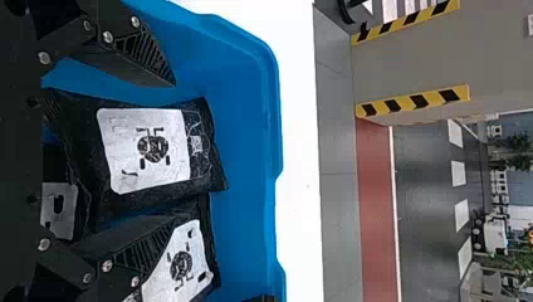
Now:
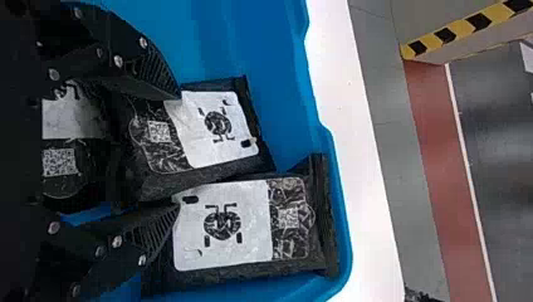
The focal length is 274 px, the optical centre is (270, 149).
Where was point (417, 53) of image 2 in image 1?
[368, 114]
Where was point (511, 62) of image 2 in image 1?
[439, 132]
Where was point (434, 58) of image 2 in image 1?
[381, 120]
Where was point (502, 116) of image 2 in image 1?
[427, 178]
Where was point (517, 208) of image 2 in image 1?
[429, 261]
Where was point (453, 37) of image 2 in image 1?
[398, 108]
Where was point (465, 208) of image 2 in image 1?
[389, 259]
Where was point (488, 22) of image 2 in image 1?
[426, 103]
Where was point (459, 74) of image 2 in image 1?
[399, 138]
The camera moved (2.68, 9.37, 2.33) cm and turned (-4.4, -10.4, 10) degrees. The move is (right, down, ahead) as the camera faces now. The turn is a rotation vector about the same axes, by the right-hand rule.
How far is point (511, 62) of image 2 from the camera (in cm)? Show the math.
Match in image 1: (439, 132)
Lens distortion: small
Without the rotation = (439, 132) rotated by (4.4, 10.4, -10) degrees = (511, 68)
Disparity in y = 68 - 62 = 6 px, too small to triangulate
Depth by eye: about 412.6 cm
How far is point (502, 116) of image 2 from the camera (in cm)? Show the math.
Match in image 1: (427, 178)
Lens distortion: small
Without the rotation = (427, 178) rotated by (4.4, 10.4, -10) degrees = (502, 123)
Disparity in y = 123 - 116 = 7 px, too small to triangulate
Depth by eye: about 343.7 cm
